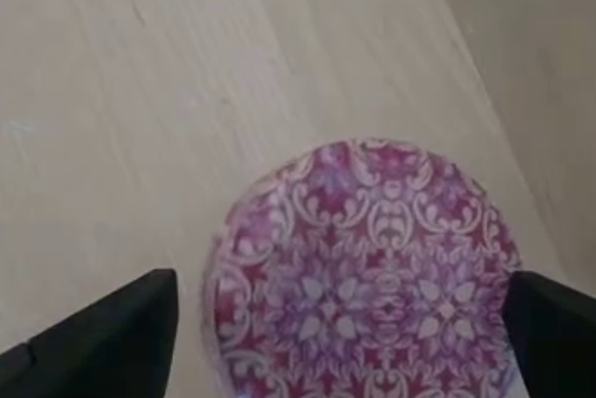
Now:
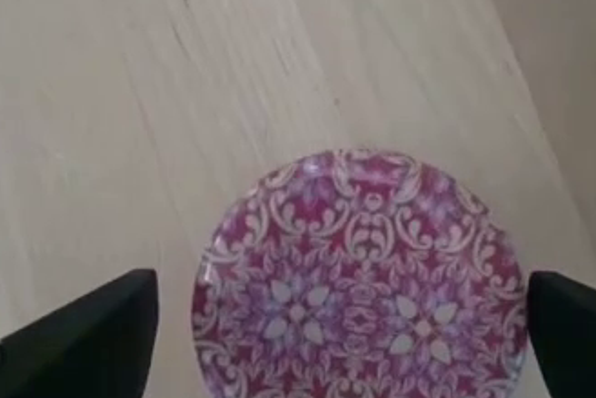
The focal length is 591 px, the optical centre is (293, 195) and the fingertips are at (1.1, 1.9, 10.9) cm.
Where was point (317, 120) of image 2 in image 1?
[280, 99]
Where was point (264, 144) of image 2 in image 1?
[229, 123]
